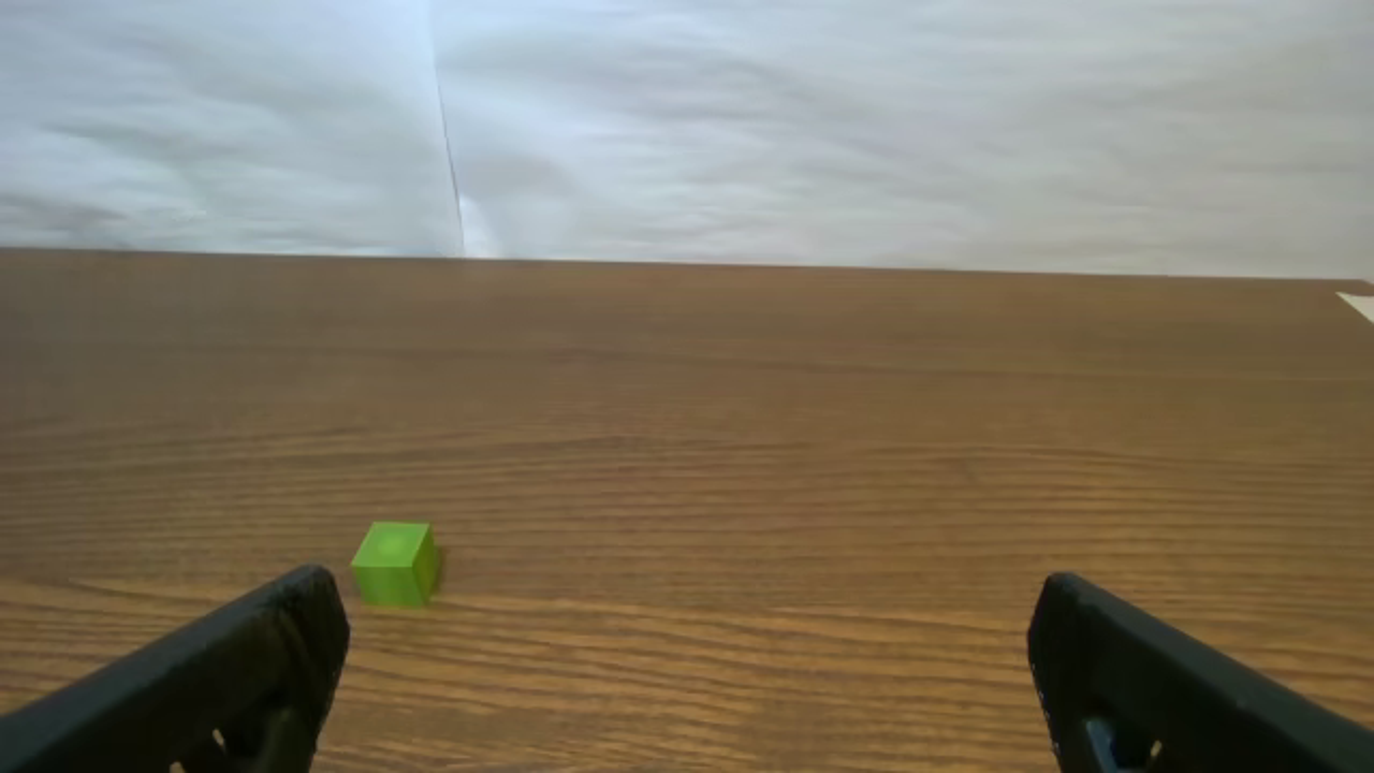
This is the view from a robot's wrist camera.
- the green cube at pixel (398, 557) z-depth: 29.7 centimetres
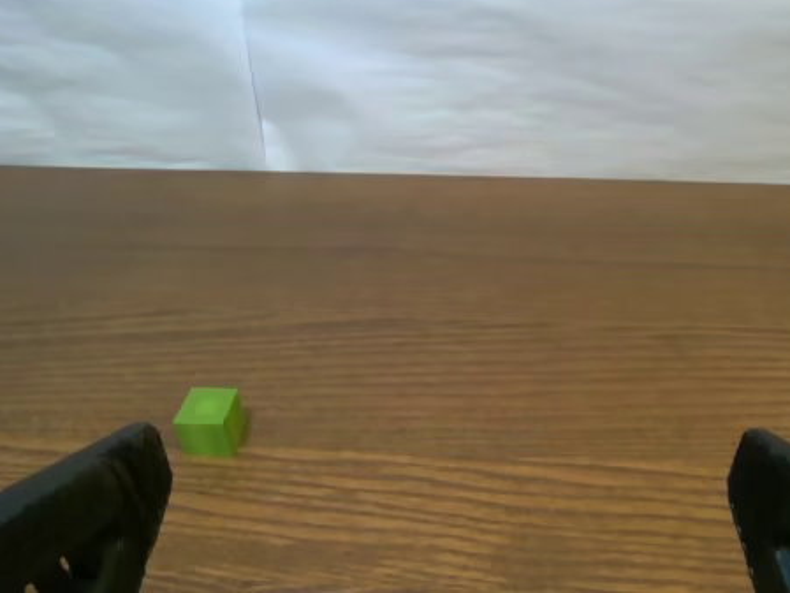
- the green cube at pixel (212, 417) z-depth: 29.7 centimetres
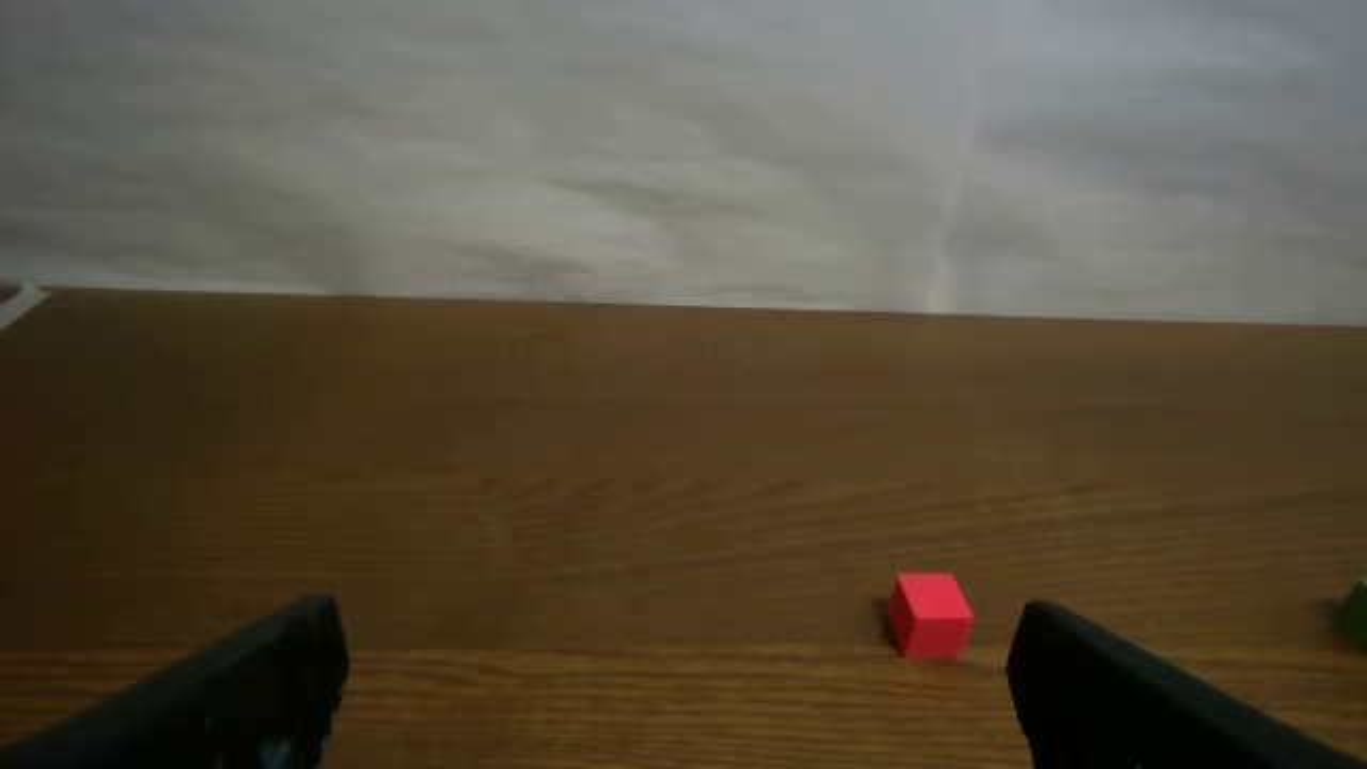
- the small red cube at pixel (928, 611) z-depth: 30.0 centimetres
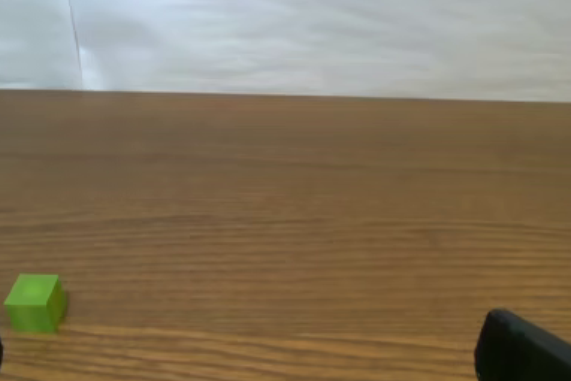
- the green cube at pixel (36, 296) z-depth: 29.9 centimetres
